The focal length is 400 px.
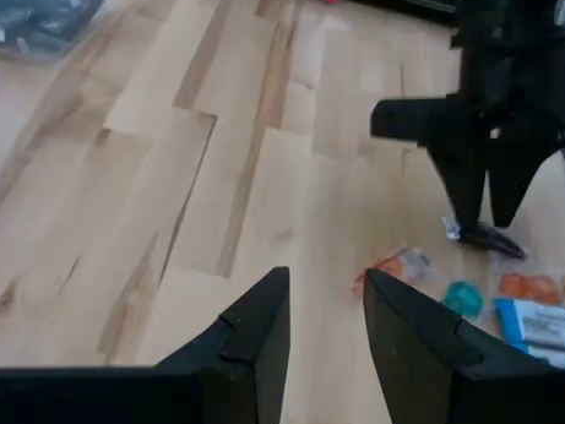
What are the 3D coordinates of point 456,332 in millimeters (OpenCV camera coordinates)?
(30, 21, 68)

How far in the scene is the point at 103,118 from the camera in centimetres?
33.5

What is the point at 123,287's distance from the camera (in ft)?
0.836

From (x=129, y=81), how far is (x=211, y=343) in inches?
14.04

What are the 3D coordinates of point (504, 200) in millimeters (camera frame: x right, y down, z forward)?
(175, -9, 308)

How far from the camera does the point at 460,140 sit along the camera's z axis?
0.257 metres

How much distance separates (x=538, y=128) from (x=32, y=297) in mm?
352

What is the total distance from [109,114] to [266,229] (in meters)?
0.169

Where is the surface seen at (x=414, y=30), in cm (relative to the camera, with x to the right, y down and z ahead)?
(17.4, -24.0, 51.7)

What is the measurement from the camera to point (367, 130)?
1.257 ft

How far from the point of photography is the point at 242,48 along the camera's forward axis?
42.5 cm

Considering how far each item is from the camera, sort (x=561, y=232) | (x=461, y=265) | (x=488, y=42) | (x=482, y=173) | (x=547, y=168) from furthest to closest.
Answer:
(x=547, y=168)
(x=561, y=232)
(x=461, y=265)
(x=482, y=173)
(x=488, y=42)

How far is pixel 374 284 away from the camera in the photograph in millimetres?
94

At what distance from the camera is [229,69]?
401 millimetres

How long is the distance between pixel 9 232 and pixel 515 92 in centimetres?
34.4

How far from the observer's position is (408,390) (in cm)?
7.5

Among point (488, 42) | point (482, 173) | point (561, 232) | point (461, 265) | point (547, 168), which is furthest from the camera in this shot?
point (547, 168)

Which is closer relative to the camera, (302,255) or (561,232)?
(302,255)

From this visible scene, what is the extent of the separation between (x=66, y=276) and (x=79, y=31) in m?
0.265

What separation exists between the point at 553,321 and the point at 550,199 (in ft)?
0.467

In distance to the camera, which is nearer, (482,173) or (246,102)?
(482,173)

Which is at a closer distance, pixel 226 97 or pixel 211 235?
pixel 211 235

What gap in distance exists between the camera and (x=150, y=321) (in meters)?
0.245
